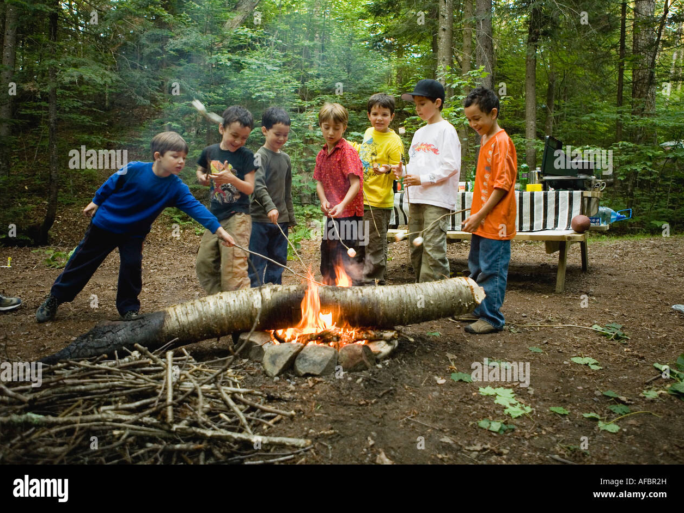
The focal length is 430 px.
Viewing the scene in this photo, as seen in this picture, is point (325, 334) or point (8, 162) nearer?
point (325, 334)

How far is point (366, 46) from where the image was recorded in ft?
47.5

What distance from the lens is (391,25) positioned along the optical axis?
1392 centimetres

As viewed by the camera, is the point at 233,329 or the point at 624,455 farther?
the point at 233,329

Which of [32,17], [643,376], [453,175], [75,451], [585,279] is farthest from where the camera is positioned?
[32,17]

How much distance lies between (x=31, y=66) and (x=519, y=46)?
11.8 metres

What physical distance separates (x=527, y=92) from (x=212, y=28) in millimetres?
8301

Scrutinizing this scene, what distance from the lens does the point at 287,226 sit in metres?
4.53

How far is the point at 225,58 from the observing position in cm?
964

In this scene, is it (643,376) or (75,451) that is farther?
(643,376)

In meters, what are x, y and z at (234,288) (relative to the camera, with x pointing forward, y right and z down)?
(3.94, -0.99, 0.30)

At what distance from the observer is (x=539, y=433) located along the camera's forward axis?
2451 mm

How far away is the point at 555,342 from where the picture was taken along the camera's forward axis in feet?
12.5

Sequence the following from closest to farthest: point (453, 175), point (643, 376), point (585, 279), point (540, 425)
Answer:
point (540, 425) < point (643, 376) < point (453, 175) < point (585, 279)

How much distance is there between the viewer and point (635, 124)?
34.7 ft

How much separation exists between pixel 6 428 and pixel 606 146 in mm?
16549

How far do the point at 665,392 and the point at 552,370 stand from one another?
0.69 m

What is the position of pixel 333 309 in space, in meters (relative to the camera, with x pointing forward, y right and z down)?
(3.37, -0.07, 0.41)

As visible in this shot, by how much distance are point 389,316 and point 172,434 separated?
180cm

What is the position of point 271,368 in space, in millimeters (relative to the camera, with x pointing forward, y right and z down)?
(3003, -497, 792)

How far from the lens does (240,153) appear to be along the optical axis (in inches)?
160

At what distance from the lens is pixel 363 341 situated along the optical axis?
3.31 meters

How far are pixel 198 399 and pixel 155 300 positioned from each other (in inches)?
121
